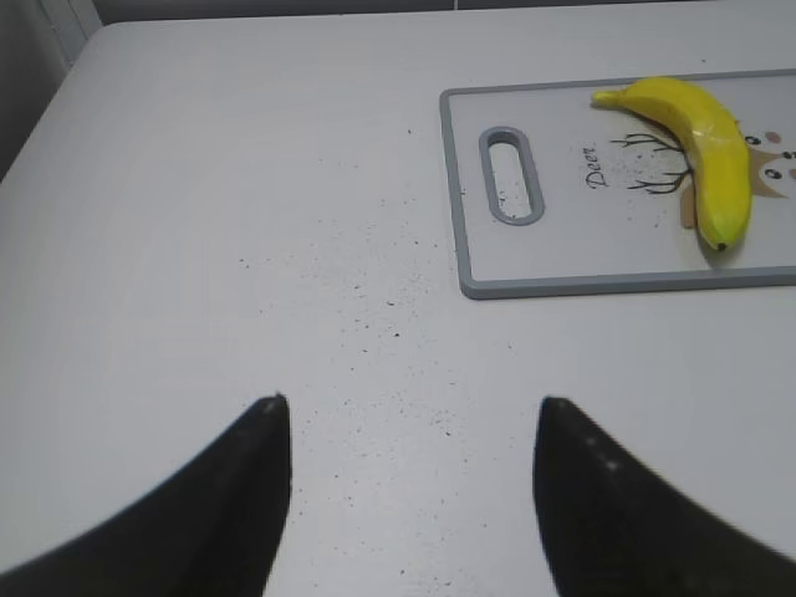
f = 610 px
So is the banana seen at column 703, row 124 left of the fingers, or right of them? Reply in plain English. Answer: Compared with the jaws, the banana seen at column 703, row 124 is off to the right.
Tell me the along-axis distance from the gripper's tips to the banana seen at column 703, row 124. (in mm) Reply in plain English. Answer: To be level with the banana seen at column 703, row 124, the gripper must still advance 358 millimeters.
